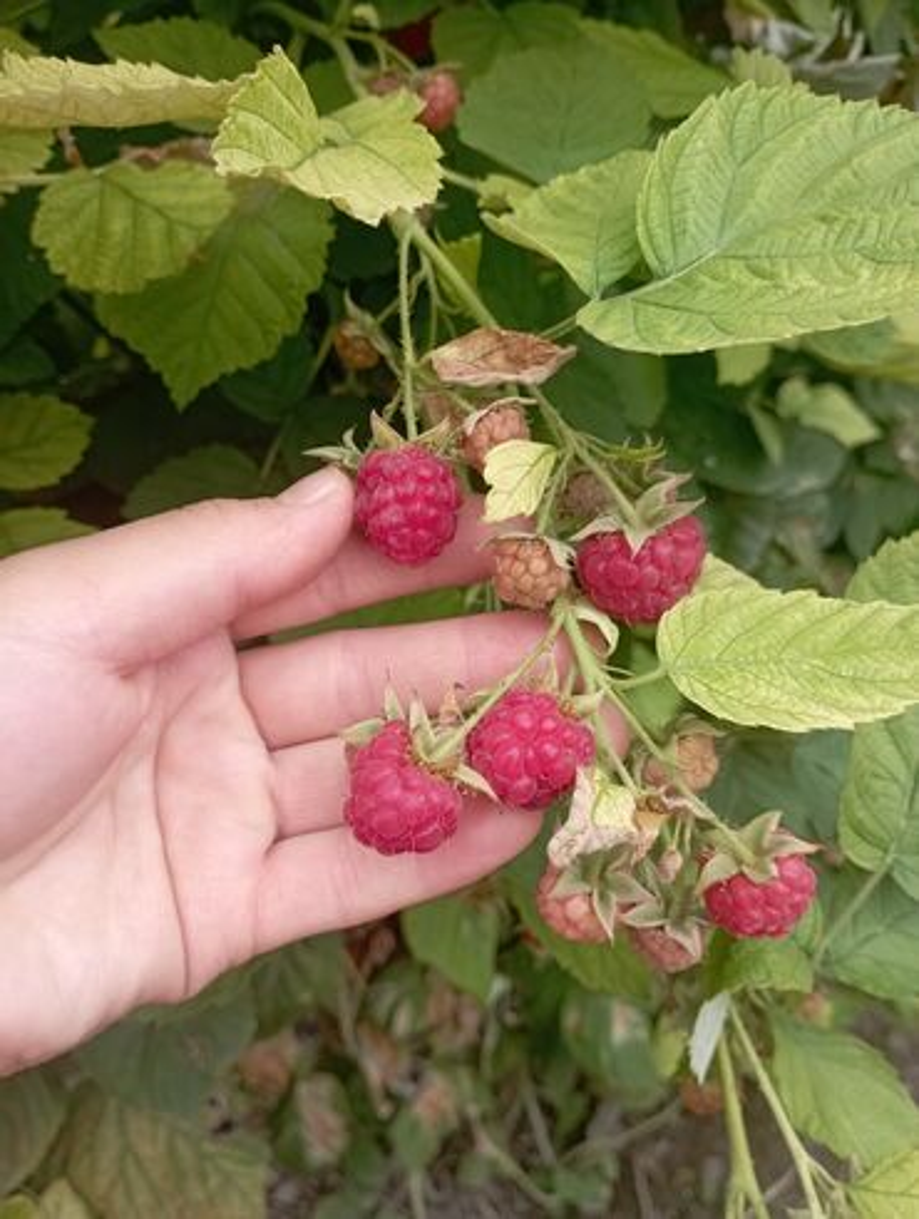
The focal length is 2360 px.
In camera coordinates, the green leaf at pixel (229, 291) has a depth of 51cm.
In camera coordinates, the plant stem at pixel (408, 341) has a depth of 42cm.
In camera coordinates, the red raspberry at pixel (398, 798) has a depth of 41cm.
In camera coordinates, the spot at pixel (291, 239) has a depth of 51cm.
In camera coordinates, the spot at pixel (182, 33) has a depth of 51cm.
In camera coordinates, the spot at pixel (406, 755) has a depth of 41cm.
